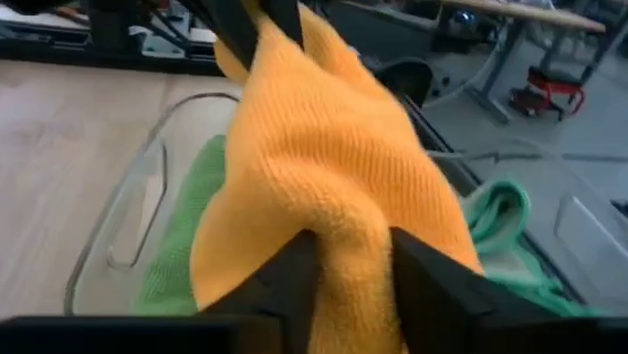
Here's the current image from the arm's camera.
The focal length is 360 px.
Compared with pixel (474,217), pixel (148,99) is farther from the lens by 7.4 in.
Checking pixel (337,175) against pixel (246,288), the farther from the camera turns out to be pixel (337,175).
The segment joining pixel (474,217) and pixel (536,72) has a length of 124.8 in.
